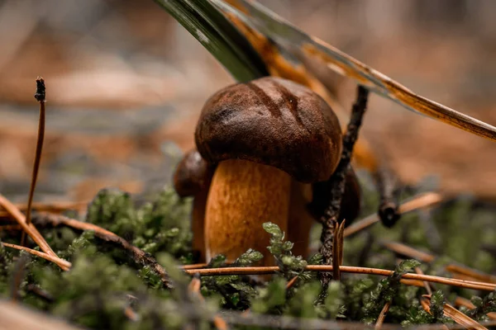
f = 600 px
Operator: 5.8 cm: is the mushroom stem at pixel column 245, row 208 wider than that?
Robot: Nope.
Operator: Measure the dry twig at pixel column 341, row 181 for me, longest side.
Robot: Approximately 5.7 cm.
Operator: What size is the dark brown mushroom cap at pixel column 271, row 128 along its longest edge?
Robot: Approximately 3.6 cm.
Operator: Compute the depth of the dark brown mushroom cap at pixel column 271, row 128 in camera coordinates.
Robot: Approximately 14.9 cm.
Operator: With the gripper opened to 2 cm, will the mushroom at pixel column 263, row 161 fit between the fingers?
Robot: Nope.
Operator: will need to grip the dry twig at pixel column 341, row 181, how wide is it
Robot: Approximately 0.4 cm.
